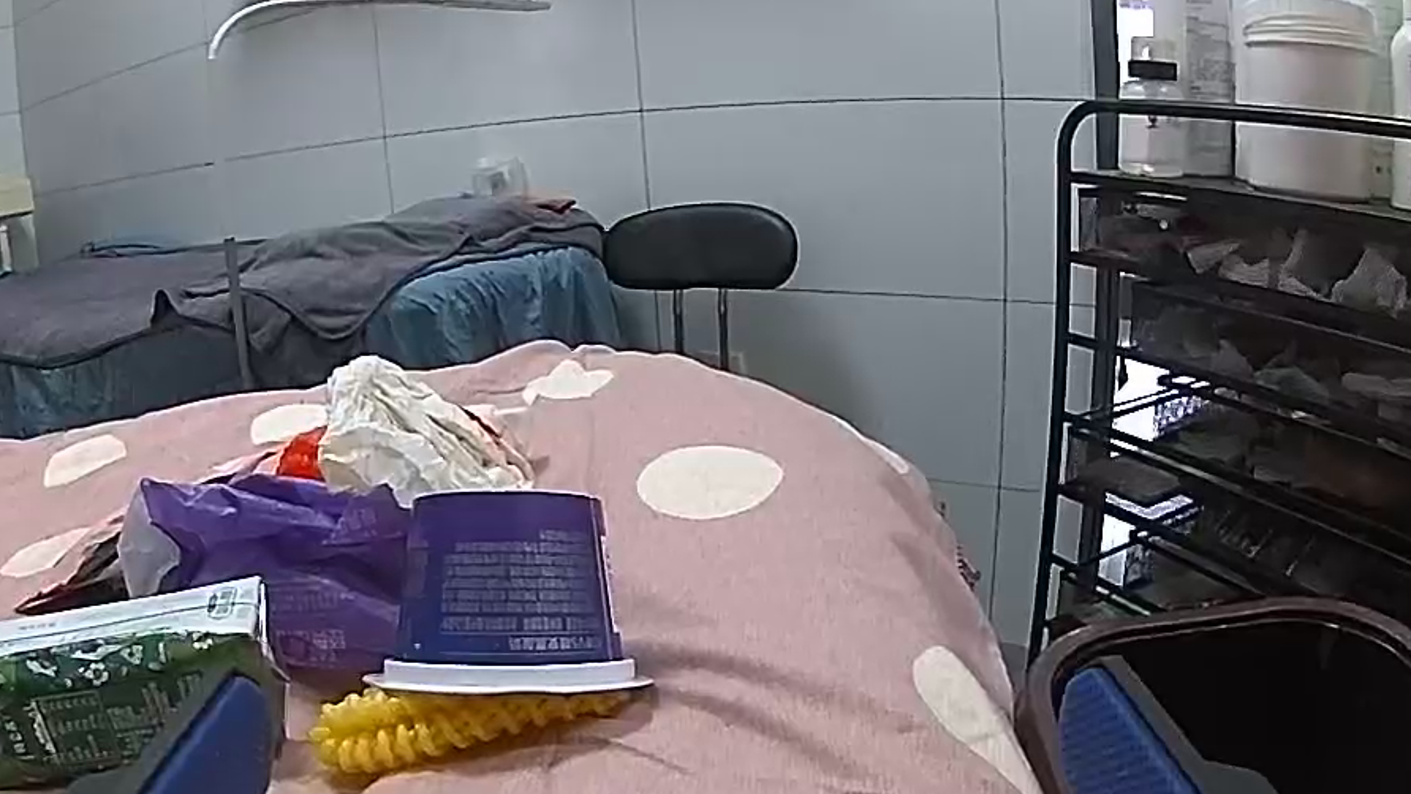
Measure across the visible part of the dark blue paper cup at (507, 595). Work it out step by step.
Physical size: about 5.9 cm
Endpoints: (507, 492), (507, 688)
Size in pixels = 688 - 492 = 196 px
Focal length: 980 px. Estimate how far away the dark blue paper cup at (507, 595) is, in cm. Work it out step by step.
Depth = focal length * physical size / size in pixels = 980 * 5.9 / 196 = 29.5 cm
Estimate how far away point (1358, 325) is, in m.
0.545
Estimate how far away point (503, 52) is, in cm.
165.9
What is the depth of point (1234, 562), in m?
0.685
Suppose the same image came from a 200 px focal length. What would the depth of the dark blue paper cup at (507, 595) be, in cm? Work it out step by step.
Depth = focal length * physical size / size in pixels = 200 * 5.9 / 196 = 6.0 cm
